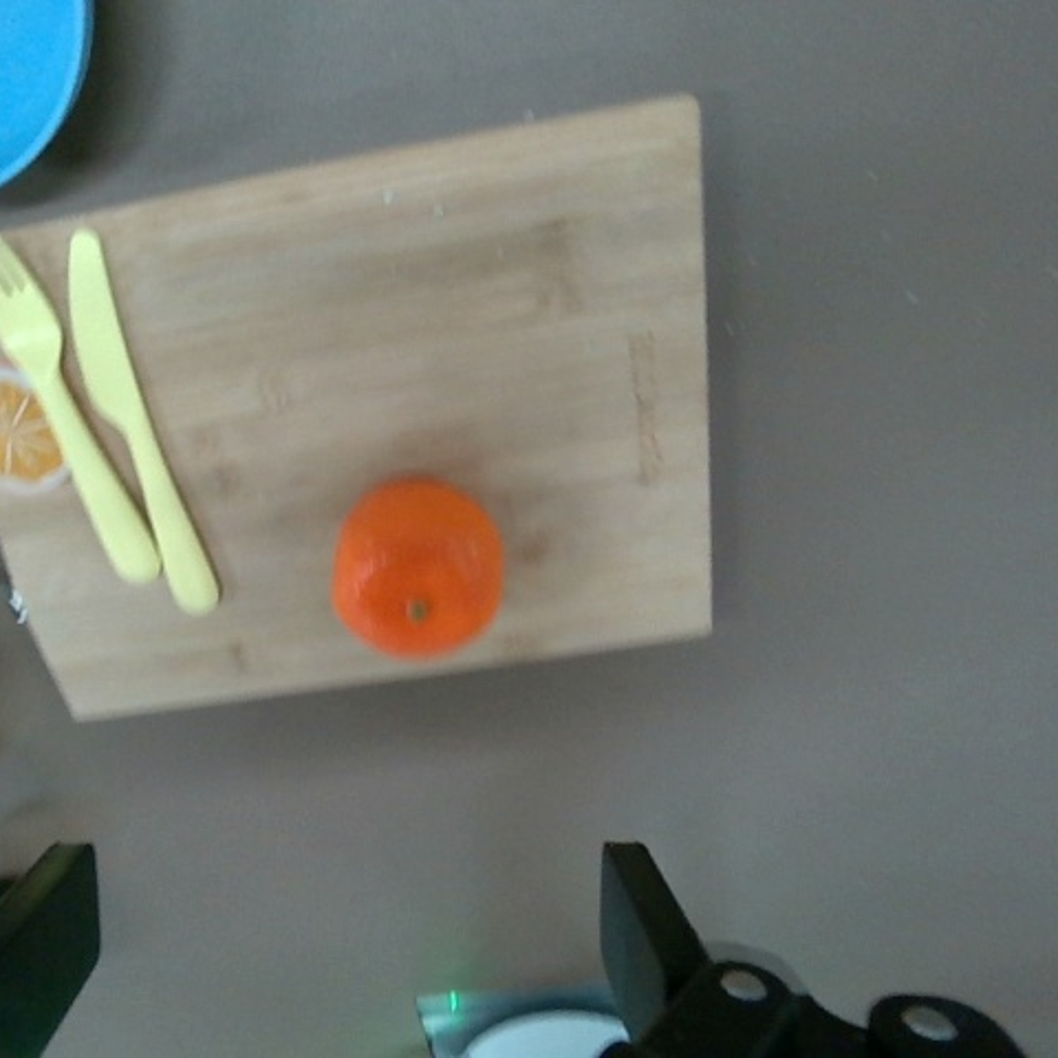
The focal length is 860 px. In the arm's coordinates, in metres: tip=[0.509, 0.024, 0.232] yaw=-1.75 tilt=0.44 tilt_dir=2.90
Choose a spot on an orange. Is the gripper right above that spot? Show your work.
Orange: pixel (415, 585)
Going straight down, the gripper lands at: (394, 413)
Offset right in the picture ~ 0.009 m
Offset up in the picture ~ -0.048 m
Picture right, in the arm's axes = (cos(yaw), sin(yaw)) = (cos(-1.75), sin(-1.75)) = (-0.178, -0.984)
Picture up, in the arm's axes = (-sin(yaw), cos(yaw)) = (0.984, -0.178)
Move = offset right * picture right + offset up * picture up = 0.009 * (-0.178, -0.984) + (-0.048) * (0.984, -0.178) = (-0.049, 0.000) m
Goal = tip + move = (0.509, 0.024) + (-0.049, 0.000) = (0.460, 0.024) m
Length of the move = sqrt((-0.049)**2 + 0.000**2) = 0.049 m
Lined up (within 0.02 m)? 0.049 >= 0.02, so no
